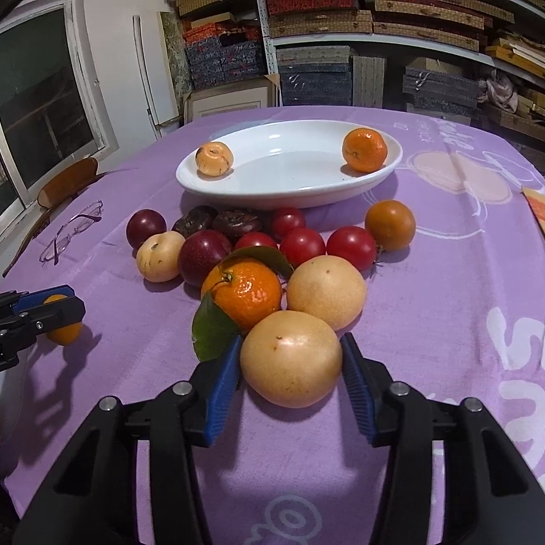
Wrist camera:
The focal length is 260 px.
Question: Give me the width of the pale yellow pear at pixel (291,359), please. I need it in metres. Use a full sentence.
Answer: The width of the pale yellow pear at pixel (291,359) is 0.045 m.

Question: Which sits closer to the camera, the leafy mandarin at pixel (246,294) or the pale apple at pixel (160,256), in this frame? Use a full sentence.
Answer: Looking at the leafy mandarin at pixel (246,294) and the pale apple at pixel (160,256), the camera sits closer to the leafy mandarin.

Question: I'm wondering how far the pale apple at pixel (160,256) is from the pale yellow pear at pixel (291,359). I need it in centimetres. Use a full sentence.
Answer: The 3D distance between the pale yellow pear at pixel (291,359) and the pale apple at pixel (160,256) comes to 12.9 cm.

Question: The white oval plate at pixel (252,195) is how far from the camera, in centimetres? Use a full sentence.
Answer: The estimated depth of the white oval plate at pixel (252,195) from the camera is 18.4 cm.

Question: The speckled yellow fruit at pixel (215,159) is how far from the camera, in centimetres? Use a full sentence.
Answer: From the lens, the speckled yellow fruit at pixel (215,159) is about 27.3 cm away.

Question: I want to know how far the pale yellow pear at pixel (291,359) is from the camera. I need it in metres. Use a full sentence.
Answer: Seen from the camera, the pale yellow pear at pixel (291,359) lies at a depth of 0.100 m.

